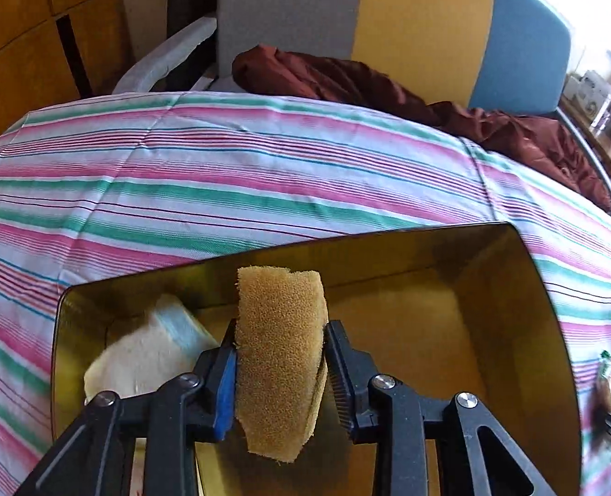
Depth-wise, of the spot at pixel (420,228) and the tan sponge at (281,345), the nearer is the tan sponge at (281,345).
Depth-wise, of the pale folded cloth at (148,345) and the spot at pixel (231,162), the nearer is the pale folded cloth at (148,345).
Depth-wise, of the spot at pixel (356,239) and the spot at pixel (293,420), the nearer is the spot at pixel (293,420).
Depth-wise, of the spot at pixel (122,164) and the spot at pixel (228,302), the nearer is the spot at pixel (228,302).
